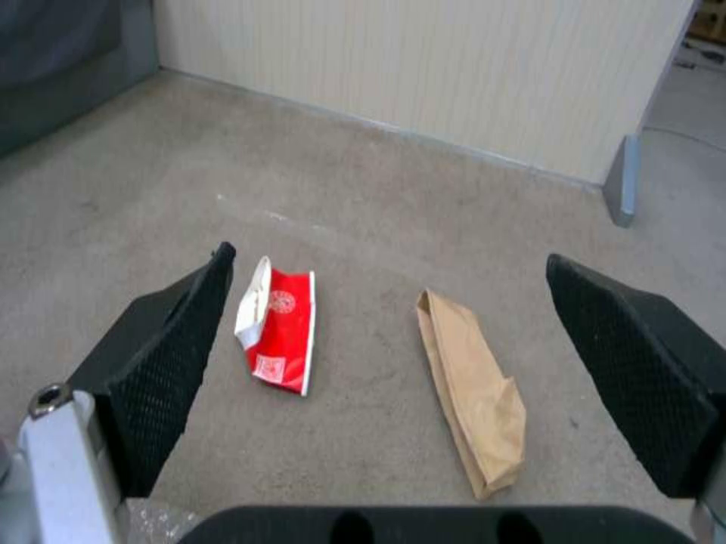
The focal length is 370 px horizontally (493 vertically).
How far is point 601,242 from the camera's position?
2.565 ft

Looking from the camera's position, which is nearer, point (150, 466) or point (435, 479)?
point (150, 466)

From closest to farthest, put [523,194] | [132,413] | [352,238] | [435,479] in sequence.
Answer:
[132,413]
[435,479]
[352,238]
[523,194]

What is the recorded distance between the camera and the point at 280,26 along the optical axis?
3.065 feet

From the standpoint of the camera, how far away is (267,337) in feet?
1.566

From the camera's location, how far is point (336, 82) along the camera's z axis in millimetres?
967

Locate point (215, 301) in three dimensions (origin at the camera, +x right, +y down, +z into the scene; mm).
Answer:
(-45, 7, 111)

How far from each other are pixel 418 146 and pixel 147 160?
62.2 cm

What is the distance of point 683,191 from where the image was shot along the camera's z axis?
3.335ft

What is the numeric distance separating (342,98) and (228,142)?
1.031 ft

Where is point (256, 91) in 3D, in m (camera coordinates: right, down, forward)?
(-0.298, -0.375, 1.019)

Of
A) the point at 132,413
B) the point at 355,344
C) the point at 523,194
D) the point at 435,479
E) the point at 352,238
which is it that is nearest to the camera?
the point at 132,413

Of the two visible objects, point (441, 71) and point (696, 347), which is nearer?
point (696, 347)

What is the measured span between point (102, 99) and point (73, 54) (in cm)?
14.2

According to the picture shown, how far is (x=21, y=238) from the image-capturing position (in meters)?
0.561

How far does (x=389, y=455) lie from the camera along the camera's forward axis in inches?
16.51

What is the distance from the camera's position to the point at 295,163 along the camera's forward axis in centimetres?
81.7

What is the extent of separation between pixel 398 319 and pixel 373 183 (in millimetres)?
319

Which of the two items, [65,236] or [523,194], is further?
[523,194]

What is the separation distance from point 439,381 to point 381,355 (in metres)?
0.086

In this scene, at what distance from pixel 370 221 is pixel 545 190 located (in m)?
0.479

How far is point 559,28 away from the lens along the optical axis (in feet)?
2.704

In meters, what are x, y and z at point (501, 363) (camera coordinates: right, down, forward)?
(0.197, 0.100, 0.529)
